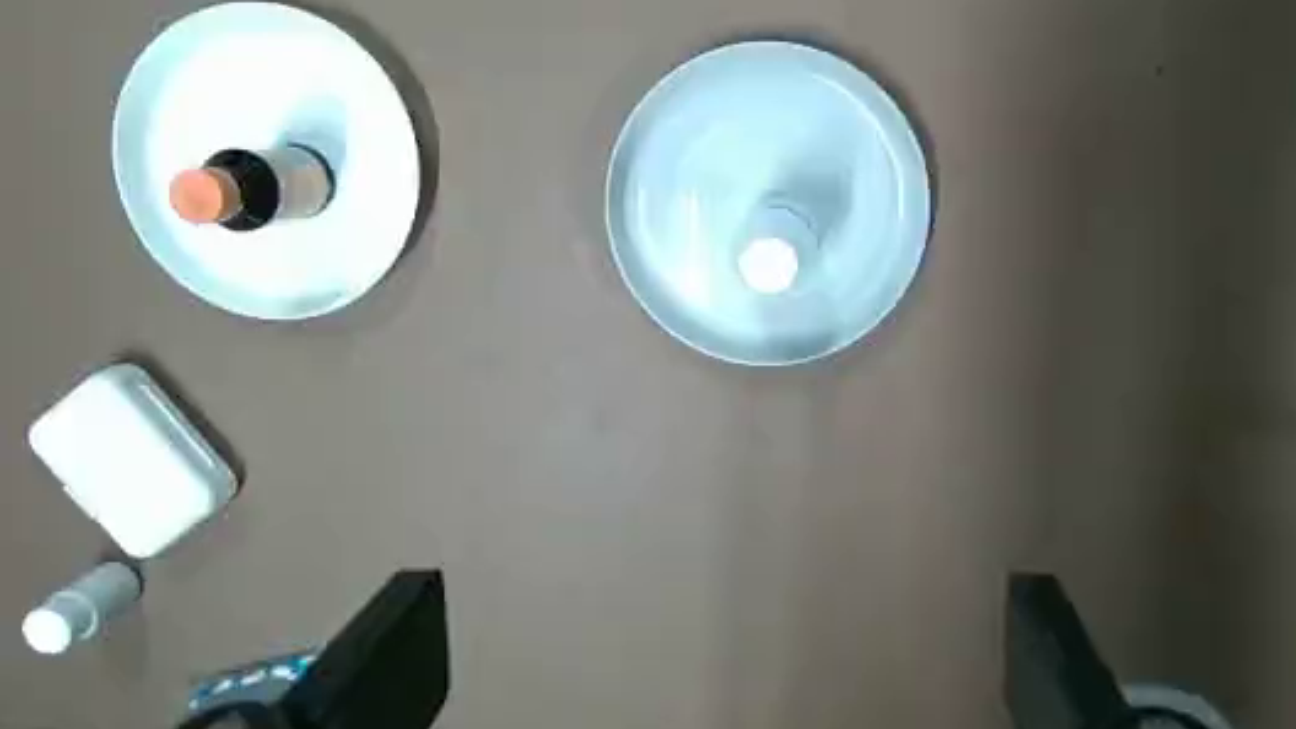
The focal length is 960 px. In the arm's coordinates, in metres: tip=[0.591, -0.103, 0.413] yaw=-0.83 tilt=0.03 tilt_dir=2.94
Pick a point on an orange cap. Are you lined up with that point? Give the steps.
Orange cap: at (202, 195)
Going straight down, the gripper lands at: (800, 264)
Gap right in the image ≈ -0.294 m
Gap up in the image ≈ 0.048 m
Image right, in the arm's axes = (cos(yaw), sin(yaw)) = (cos(-0.83), sin(-0.83)) = (0.675, -0.738)
Image up, in the arm's axes = (-sin(yaw), cos(yaw)) = (0.738, 0.675)
Move = gap right * image right + gap up * image up = -0.294 * (0.675, -0.738) + 0.048 * (0.738, 0.675) = (-0.163, 0.249) m
Goal = tip + move = (0.591, -0.103) + (-0.163, 0.249) = (0.428, 0.146) m
Distance to move = sqrt((-0.163)^2 + 0.249^2) = 0.298 m
Lined up (within 0.02 m)? 0.298 >= 0.02, so no
